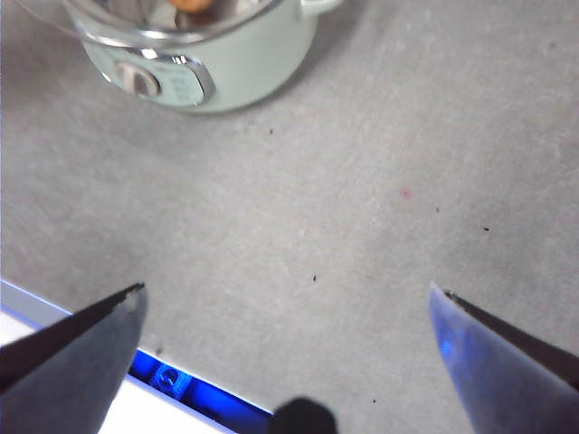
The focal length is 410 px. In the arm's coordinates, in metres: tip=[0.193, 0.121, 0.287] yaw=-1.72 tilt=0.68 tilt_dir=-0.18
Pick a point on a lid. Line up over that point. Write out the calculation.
Lid: at (115, 23)
Where the gripper would land: (285, 329)
Gap right in the image ≈ -0.139 m
Gap up in the image ≈ 0.225 m
Image right, in the arm's axes = (cos(yaw), sin(yaw)) = (cos(-1.72), sin(-1.72)) = (-0.149, -0.989)
Image up, in the arm's axes = (-sin(yaw), cos(yaw)) = (0.989, -0.149)
Move = gap right × image right + gap up × image up = -0.139 × (-0.149, -0.989) + 0.225 × (0.989, -0.149) = (0.243, 0.104) m
Target = tip + move = (0.193, 0.121) + (0.243, 0.104) = (0.436, 0.225) m
Length of the move = √(0.243² + 0.104²) = 0.264 m
Lined up before moving (within 0.02 m)? 0.264 ≥ 0.02, so no
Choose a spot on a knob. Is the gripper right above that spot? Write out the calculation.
Knob: at (137, 81)
Where the gripper would land: (285, 329)
Gap right in the image ≈ -0.134 m
Gap up in the image ≈ 0.203 m
Image right, in the arm's axes = (cos(yaw), sin(yaw)) = (cos(-1.72), sin(-1.72)) = (-0.149, -0.989)
Image up, in the arm's axes = (-sin(yaw), cos(yaw)) = (0.989, -0.149)
Move = gap right × image right + gap up × image up = -0.134 × (-0.149, -0.989) + 0.203 × (0.989, -0.149) = (0.221, 0.102) m
Target = tip + move = (0.193, 0.121) + (0.221, 0.102) = (0.414, 0.223) m
Length of the move = √(0.221² + 0.102²) = 0.243 m
Lined up (within 0.02 m)? 0.243 ≥ 0.02, so no
